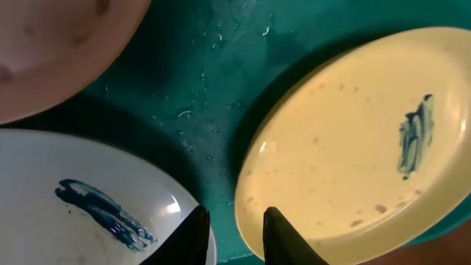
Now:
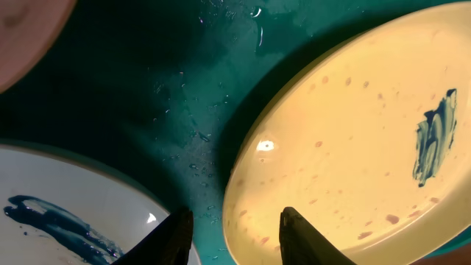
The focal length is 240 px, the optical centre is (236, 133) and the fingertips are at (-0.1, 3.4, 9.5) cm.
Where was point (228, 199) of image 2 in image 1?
[239, 187]
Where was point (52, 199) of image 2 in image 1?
[95, 183]
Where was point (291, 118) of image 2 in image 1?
[293, 118]
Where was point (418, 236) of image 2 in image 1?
[403, 224]
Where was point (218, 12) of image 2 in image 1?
[235, 31]
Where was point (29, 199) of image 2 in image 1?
[74, 182]
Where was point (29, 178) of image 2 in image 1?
[78, 165]
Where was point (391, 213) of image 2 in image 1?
[380, 203]
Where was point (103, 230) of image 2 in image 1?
[132, 212]
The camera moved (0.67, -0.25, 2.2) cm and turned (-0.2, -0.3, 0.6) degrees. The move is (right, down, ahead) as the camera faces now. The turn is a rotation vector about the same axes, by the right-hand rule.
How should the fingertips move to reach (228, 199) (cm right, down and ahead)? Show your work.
Match in image 1: (239, 187)
Lens distortion: small
Without the rotation = (239, 187) rotated by (0.2, 0.3, -0.6) degrees = (241, 186)
Parallax in x = 241 - 228 = 13 px
Pixels from centre = 241 - 236 = 5 px
Depth = (focal length * move right - pixels from centre * move ahead) / parallax = (240 * 0.67 - 5 * 2.2) / 13 = (160.8 - 11) / 13 = 149.8 / 13 = 11.5 cm
Right of the camera = (x - centre x) * depth / focal length = (228 - 236) * 11.5 / 240 = -0.4 cm
Down from the camera = (y - centre y) * depth / focal length = (199 - 133) * 11.5 / 240 = 3.2 cm
Offset = (right, down, depth) - fingertips = (-0.4, 3.2, 11.5) - (-0.1, 3.4, 9.5) = (-0.3, -0.2, 2.0) cm
Between the fingers? no
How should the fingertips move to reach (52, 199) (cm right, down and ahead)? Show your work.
Match in image 1: (95, 183)
Lens distortion: small
Without the rotation = (95, 183) rotated by (0.2, 0.3, -0.6) degrees = (97, 183)
Parallax in x = 97 - 52 = 45 px
Pixels from centre = 97 - 236 = -139 px
Depth = (focal length * move right - pixels from centre * move ahead) / parallax = (240 * 0.67 - (-139) * 2.2) / 45 = (160.8 - (-305.8)) / 45 = 466.6 / 45 = 10.4 cm
Right of the camera = (x - centre x) * depth / focal length = (52 - 236) * 10.4 / 240 = -8.0 cm
Down from the camera = (y - centre y) * depth / focal length = (199 - 133) * 10.4 / 240 = 2.9 cm
Offset = (right, down, depth) - fingertips = (-8.0, 2.9, 10.4) - (-0.1, 3.4, 9.5) = (-7.9, -0.5, 0.9) cm
Between the fingers? no
